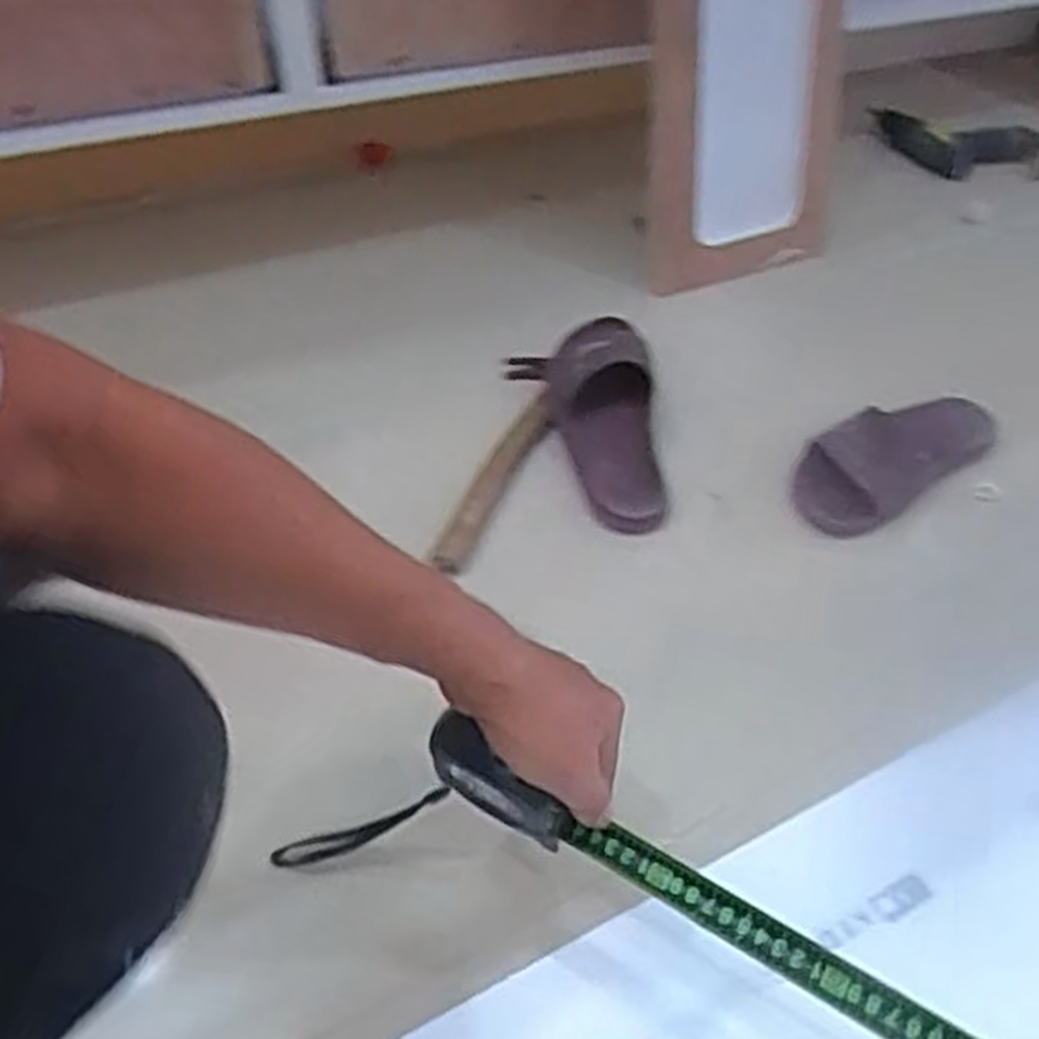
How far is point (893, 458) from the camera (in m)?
0.88
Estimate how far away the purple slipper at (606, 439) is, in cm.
90.2
